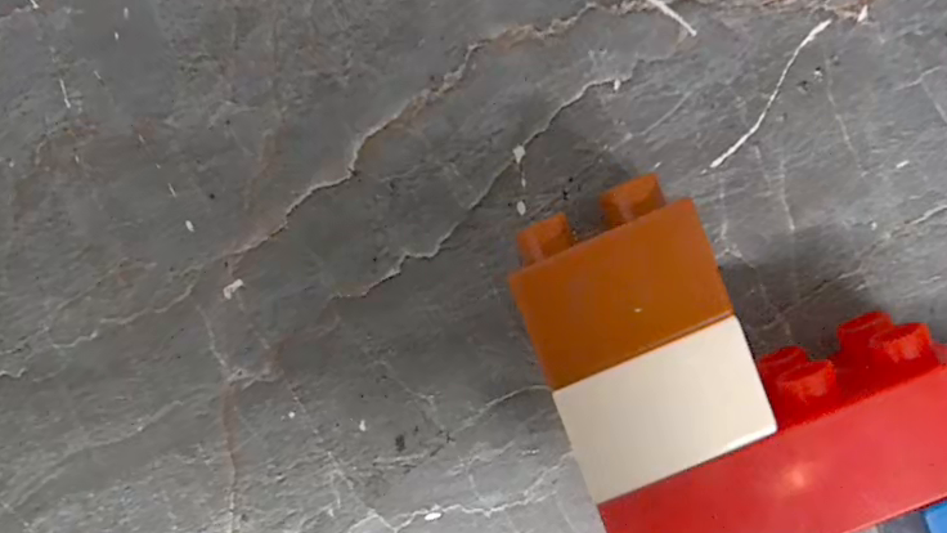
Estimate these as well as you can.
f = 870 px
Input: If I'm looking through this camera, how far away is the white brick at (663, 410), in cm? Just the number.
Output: 13.8
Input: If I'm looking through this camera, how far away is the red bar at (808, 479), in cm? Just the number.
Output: 13.7
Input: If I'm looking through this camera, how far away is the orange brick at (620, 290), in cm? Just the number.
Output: 13.6
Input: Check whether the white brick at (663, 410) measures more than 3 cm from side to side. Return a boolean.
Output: false
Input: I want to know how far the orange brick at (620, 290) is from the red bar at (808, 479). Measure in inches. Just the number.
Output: 1.6
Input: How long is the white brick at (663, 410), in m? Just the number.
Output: 0.031
